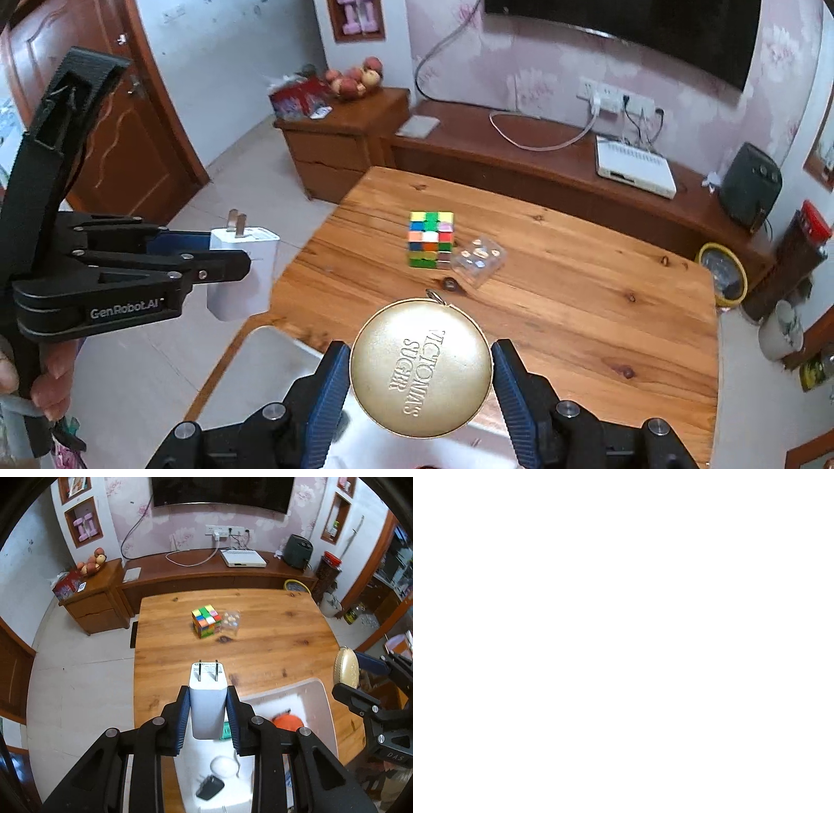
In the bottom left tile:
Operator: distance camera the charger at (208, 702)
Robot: 10.3 centimeters
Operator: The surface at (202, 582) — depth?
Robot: 107.6 centimeters
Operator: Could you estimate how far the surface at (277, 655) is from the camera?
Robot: 38.5 centimeters
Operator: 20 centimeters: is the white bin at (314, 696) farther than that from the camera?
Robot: yes
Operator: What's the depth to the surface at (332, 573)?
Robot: 100.0 centimeters
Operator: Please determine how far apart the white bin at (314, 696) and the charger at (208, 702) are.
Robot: 30.0 centimeters
